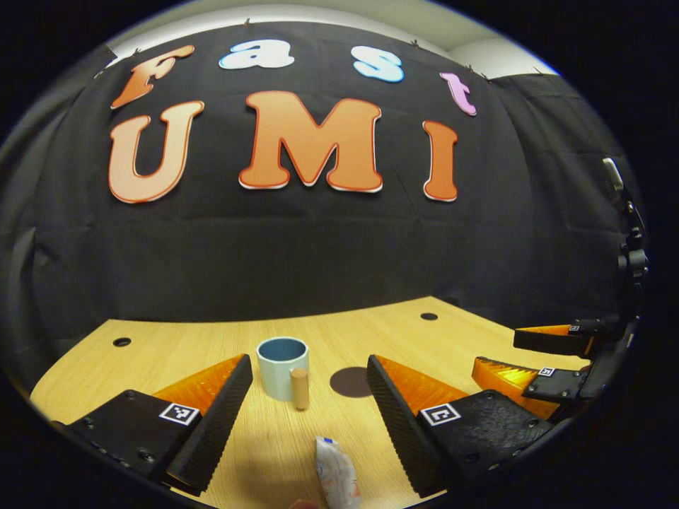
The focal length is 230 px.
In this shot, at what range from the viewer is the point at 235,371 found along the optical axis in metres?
0.104

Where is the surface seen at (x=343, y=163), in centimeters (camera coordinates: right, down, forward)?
(1.8, -27.6, 56.5)

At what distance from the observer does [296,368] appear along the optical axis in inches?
9.85

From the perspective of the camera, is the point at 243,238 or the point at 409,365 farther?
the point at 243,238

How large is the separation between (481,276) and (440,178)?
1.620 ft

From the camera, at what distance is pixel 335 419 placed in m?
0.242

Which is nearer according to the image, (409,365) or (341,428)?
(341,428)

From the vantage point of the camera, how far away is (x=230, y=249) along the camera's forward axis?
533 mm

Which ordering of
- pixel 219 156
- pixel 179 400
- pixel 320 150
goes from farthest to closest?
pixel 320 150 > pixel 219 156 > pixel 179 400

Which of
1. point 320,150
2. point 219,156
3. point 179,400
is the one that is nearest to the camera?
point 179,400

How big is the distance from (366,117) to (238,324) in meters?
0.761

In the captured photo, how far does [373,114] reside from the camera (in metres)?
0.551

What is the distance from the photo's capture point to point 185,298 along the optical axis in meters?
0.523

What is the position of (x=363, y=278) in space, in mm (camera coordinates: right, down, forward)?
(73, 81, 665)

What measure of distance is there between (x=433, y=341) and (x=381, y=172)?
0.516 meters

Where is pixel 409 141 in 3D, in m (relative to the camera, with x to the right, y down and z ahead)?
(0.230, -0.394, 0.602)

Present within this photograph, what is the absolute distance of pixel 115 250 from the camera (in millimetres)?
417

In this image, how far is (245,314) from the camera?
588 millimetres

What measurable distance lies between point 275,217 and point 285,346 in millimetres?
364

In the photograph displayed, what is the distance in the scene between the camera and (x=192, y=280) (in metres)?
0.519

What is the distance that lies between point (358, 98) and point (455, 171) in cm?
41.8

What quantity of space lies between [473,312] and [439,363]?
648mm

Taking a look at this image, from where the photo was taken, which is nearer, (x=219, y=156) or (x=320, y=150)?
(x=219, y=156)
